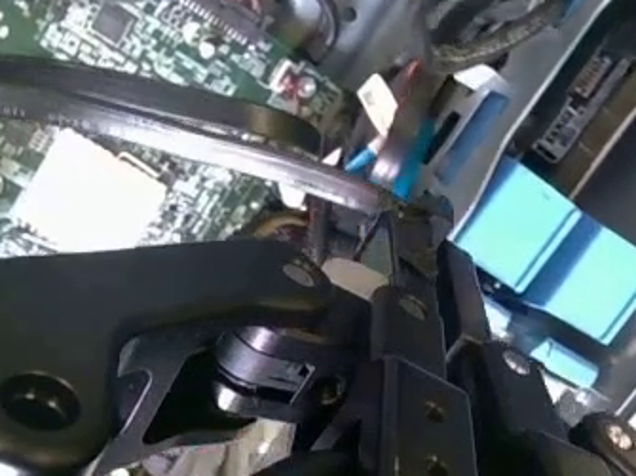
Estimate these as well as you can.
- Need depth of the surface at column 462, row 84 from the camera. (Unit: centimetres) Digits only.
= 23
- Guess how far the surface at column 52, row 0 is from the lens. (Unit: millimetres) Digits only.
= 289
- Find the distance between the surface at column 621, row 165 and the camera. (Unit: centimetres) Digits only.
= 26
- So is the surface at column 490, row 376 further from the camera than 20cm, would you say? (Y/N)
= N
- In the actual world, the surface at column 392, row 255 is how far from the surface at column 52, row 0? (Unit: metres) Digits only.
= 0.21
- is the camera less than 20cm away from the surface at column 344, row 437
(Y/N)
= Y
